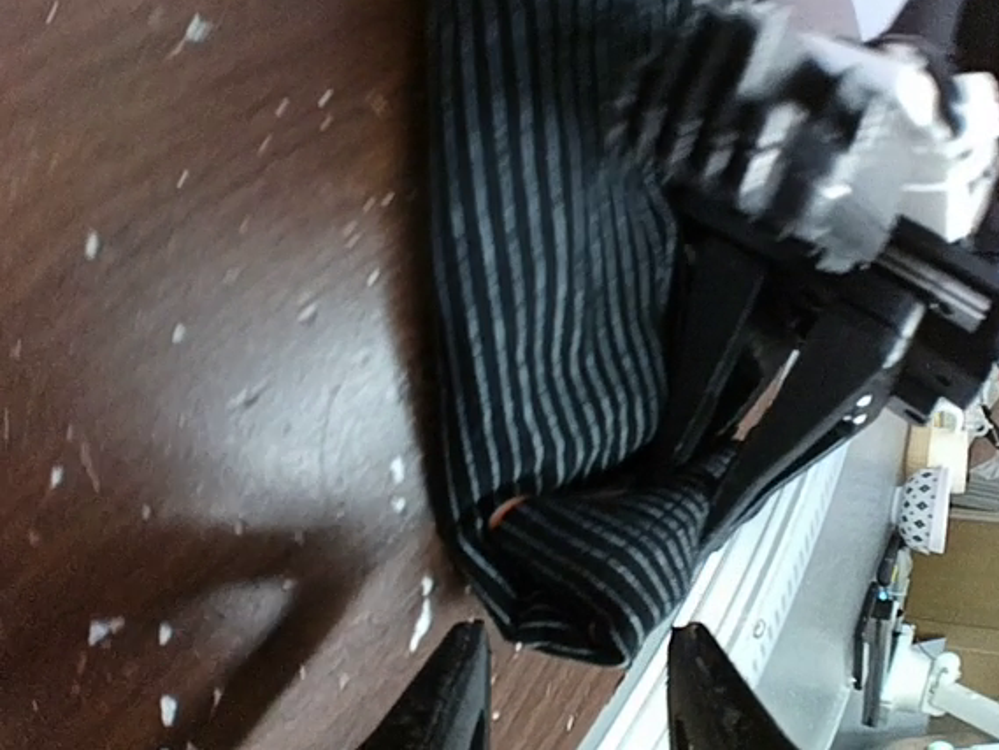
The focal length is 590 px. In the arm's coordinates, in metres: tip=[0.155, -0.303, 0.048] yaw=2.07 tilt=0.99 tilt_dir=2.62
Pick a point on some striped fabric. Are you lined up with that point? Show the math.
Striped fabric: pixel (555, 245)
Going straight down, the gripper lands at: (429, 585)
Error right in the picture: about 0.017 m
Error up in the picture: about 0.074 m
Picture right, in the arm's axes = (cos(yaw), sin(yaw)) = (cos(2.07), sin(2.07)) = (-0.479, 0.878)
Picture up, in the arm's axes = (-sin(yaw), cos(yaw)) = (-0.878, -0.479)
Move = error right * picture right + error up * picture up = 0.017 * (-0.479, 0.878) + 0.074 * (-0.878, -0.479) = (-0.073, -0.021) m
New position = tip + move = (0.155, -0.303) + (-0.073, -0.021) = (0.082, -0.324) m
Length of the move = sqrt((-0.073)^2 + (-0.021)^2) = 0.076 m
Lined up (within 0.02 m)? 0.076 >= 0.02, so no
